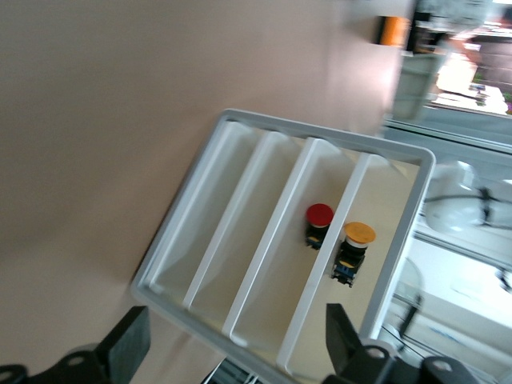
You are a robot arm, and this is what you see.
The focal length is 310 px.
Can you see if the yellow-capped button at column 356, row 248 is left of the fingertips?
No.
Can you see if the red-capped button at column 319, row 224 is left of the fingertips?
No.
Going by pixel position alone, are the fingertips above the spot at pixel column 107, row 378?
Yes.
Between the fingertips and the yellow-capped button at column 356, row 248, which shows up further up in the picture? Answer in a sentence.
The yellow-capped button at column 356, row 248 is further up in the picture.
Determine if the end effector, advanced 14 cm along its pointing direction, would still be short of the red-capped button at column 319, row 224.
Yes.
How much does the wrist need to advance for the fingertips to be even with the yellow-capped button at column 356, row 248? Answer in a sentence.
The approach-axis offset between the TCP and the yellow-capped button at column 356, row 248 is 19 cm.
